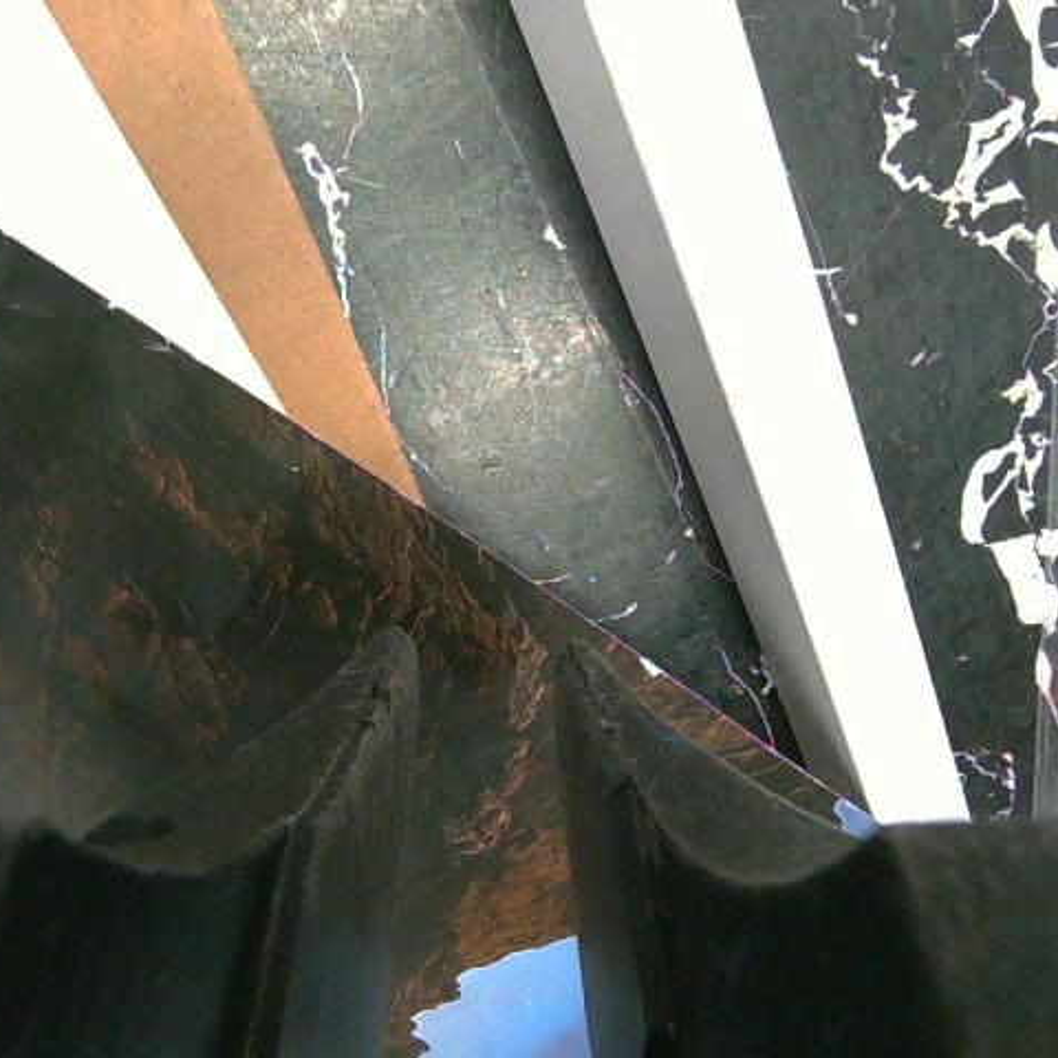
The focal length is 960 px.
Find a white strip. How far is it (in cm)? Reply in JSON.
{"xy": [646, 67], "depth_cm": 12.1}
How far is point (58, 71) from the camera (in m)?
0.12
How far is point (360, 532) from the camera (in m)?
0.15
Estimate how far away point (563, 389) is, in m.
0.16
